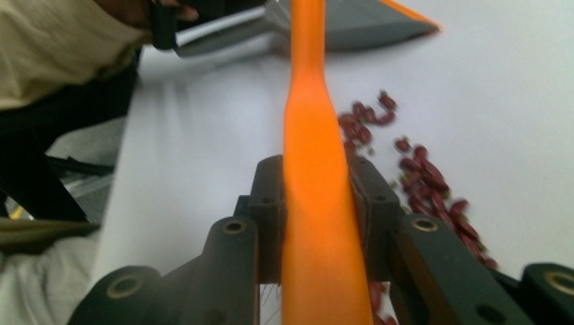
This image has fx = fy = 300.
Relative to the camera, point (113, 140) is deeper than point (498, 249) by 1.427 meters.
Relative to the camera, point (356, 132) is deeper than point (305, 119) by 0.121 meters.
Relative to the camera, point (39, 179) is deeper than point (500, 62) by 0.200 meters.
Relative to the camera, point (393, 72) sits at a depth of 0.257 meters.
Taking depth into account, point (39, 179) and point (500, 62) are 0.582 meters apart.
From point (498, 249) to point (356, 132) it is 0.110 meters.
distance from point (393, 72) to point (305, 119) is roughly 0.198 meters
